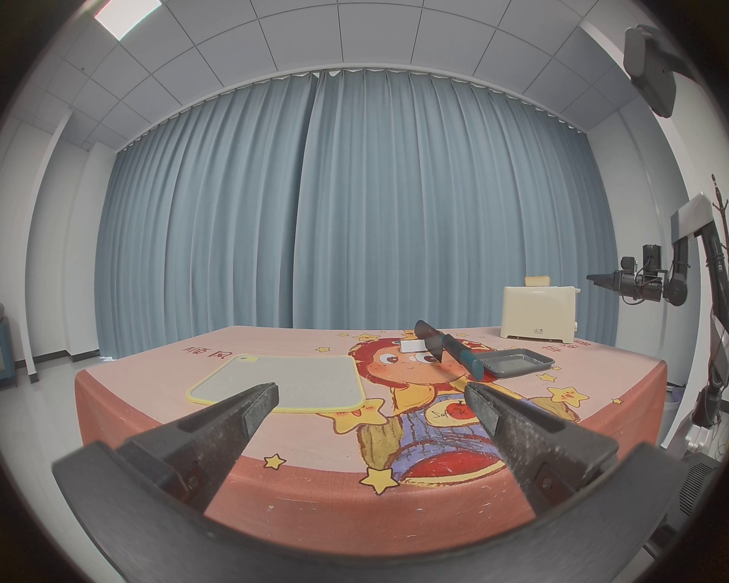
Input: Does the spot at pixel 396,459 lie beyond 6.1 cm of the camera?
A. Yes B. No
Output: A
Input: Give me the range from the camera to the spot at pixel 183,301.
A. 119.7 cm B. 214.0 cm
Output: A
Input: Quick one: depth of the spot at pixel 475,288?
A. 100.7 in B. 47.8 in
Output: B
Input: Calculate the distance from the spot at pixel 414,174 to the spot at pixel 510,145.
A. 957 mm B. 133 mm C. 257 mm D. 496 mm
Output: A
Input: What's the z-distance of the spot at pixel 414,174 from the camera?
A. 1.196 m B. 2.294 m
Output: A
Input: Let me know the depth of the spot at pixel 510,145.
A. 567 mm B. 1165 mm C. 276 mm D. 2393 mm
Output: B
